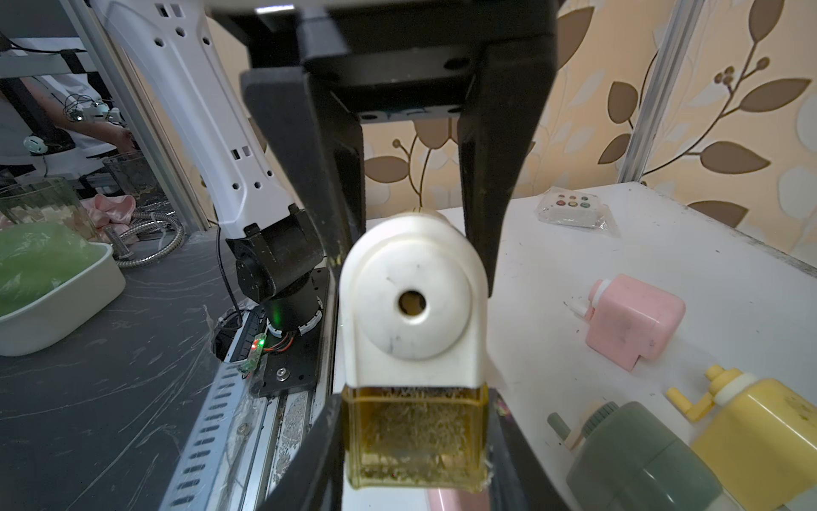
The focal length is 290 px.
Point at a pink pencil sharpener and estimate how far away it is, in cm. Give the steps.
Location: (634, 314)
Opposite edges: (609, 359), (647, 283)
Size in the image = √((647 - 609)² + (359 - 283)²) = 85 px
True size ≈ 8.7 cm
Depth = focal length · true size / size in the image = 290 · 8.7 / 85 = 29.7 cm
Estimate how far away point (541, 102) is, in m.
0.079
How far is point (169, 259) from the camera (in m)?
0.544
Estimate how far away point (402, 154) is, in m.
0.624
